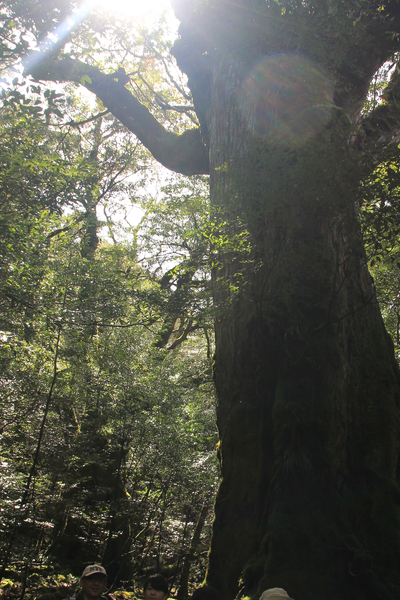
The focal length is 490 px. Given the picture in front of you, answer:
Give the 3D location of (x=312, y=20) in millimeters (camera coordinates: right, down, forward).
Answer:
(1114, -2713, 5093)

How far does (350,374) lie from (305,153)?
2300 millimetres

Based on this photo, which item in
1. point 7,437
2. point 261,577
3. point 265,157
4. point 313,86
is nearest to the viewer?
point 261,577

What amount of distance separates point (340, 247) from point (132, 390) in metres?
7.72

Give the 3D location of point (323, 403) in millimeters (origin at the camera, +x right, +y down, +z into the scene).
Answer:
(1218, 1019, 4671)

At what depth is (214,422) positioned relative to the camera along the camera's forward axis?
12.5 meters

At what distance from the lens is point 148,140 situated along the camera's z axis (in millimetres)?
8687

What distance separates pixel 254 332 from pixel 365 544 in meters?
2.44

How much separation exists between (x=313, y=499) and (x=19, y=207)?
4636 mm

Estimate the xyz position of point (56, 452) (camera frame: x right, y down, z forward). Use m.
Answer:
(-2.79, 2.99, 9.46)

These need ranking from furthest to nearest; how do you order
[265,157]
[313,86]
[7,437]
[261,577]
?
[7,437], [313,86], [265,157], [261,577]

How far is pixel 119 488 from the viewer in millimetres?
11533

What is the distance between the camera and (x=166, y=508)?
12052mm

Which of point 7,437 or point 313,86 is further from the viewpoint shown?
point 7,437

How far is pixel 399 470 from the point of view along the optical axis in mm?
4875

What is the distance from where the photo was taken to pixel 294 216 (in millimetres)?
4968

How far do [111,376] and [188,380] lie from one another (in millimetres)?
2494

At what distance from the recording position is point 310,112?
5325mm

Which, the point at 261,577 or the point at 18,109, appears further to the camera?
the point at 18,109

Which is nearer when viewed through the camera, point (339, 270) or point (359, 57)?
point (339, 270)

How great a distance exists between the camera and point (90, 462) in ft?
35.3

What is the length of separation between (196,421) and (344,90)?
8.50 m

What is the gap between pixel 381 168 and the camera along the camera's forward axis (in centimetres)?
445
